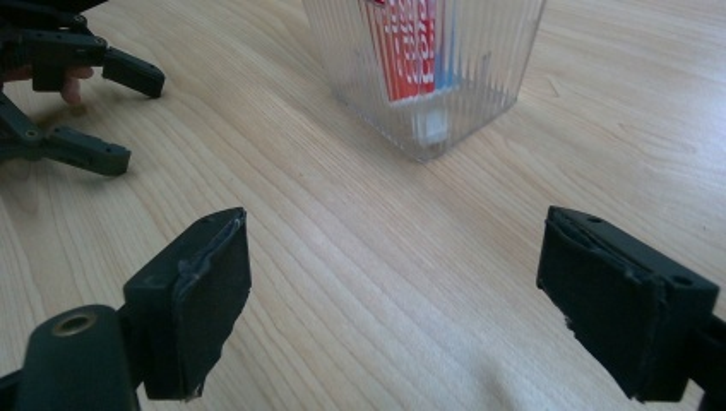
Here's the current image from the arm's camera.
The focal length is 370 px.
which is nearer, point (651, 285) or the tube located at (408, 41) It looks like point (651, 285) is nearer.
I need to know: is point (189, 391) over 1 inch from the camera? Yes.
How far is the tube located at (408, 41) away from point (651, 285)? No need to be exact. ~5 inches
How far does point (271, 240) lie from the point of view of this shot? No need to be exact. That's 8 inches.
Say the depth of point (687, 259). No need to be exact. It's roughly 6 inches from the lens.
hey which is further back, point (194, 286) or point (261, 331) Point (261, 331) is farther.
